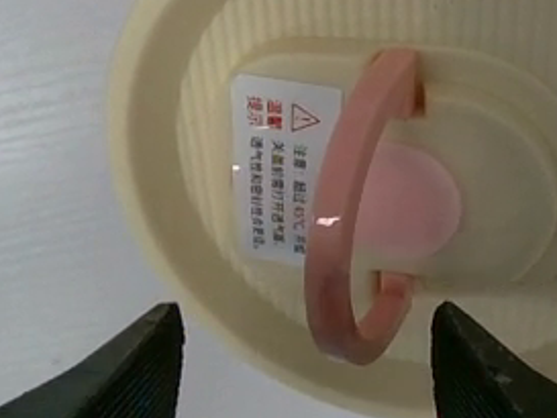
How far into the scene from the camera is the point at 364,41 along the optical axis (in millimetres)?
134

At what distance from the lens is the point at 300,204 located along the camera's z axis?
15.1 centimetres

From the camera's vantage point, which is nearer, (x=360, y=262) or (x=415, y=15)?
(x=415, y=15)

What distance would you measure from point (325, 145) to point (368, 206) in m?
0.01

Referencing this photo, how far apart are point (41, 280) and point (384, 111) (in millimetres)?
186

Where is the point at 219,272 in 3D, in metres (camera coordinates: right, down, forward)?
(-0.012, 0.014, 0.173)

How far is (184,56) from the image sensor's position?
14.7 centimetres

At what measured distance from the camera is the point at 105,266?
27.0 cm

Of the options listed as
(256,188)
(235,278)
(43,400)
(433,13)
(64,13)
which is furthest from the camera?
(64,13)

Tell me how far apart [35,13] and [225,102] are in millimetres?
101

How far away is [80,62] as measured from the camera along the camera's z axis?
0.750 feet

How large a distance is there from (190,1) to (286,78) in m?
0.02

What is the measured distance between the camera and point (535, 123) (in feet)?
0.43

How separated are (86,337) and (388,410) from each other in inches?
5.94

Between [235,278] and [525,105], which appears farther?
[235,278]

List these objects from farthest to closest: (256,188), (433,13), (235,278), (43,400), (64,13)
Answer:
(64,13) > (235,278) > (256,188) > (433,13) > (43,400)

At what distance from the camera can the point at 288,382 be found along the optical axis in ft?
0.59

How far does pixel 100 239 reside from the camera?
0.26 m

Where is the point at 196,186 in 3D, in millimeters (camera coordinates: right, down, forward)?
(-16, -5, 164)

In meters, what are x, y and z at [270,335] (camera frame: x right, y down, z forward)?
(-0.002, 0.028, 0.176)

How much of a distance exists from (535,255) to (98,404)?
81 mm

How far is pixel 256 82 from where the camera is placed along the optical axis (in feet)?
0.46

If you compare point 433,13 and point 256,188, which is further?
point 256,188
